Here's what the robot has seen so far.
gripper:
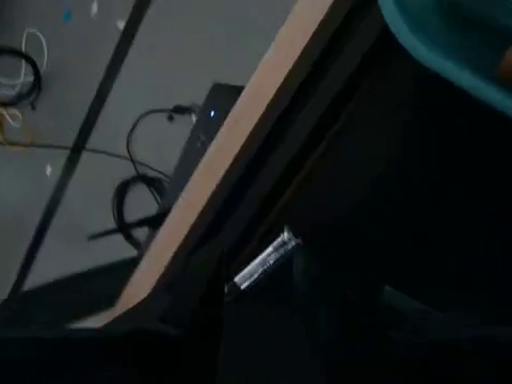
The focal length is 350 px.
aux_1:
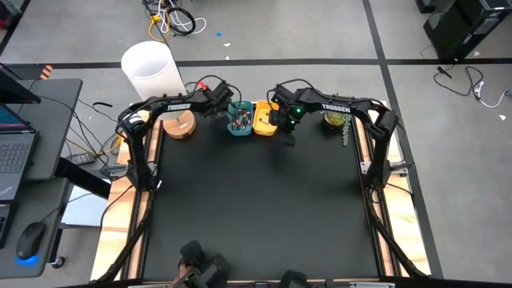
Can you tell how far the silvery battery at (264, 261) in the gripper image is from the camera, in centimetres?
14.0
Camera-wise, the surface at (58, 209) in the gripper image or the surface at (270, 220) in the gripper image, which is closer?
surface at (270, 220) in the gripper image
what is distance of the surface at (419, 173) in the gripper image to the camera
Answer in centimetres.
12.3
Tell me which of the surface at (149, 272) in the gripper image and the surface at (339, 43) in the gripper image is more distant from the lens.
surface at (149, 272) in the gripper image
